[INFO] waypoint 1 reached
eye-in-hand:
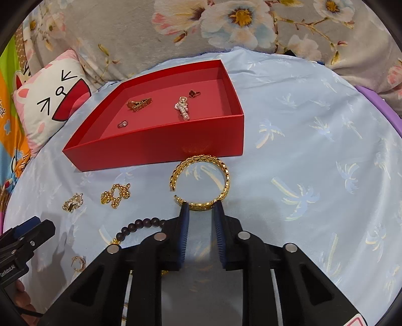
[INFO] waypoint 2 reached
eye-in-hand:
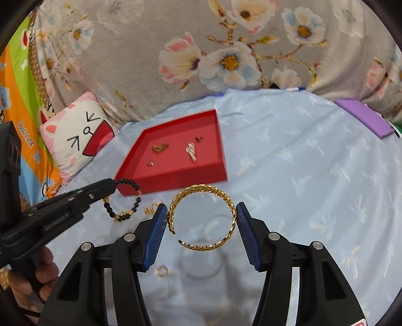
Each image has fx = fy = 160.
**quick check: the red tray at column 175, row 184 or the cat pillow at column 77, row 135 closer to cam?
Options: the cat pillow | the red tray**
the red tray

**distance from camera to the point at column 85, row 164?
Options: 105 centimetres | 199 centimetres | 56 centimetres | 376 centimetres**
56 centimetres

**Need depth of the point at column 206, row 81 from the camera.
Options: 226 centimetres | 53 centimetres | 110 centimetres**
53 centimetres

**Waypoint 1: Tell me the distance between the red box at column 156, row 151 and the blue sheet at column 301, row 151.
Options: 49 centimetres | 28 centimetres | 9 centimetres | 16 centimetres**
16 centimetres

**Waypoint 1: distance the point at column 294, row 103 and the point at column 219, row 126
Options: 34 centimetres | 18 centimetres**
18 centimetres

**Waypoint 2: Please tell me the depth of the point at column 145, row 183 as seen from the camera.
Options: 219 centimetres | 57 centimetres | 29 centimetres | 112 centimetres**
29 centimetres

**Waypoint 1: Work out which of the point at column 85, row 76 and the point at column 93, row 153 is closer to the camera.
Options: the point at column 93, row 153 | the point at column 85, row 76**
the point at column 93, row 153

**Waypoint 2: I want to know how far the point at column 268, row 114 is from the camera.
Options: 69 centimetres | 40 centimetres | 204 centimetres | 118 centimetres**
40 centimetres

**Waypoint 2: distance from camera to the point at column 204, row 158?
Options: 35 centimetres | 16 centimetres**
35 centimetres

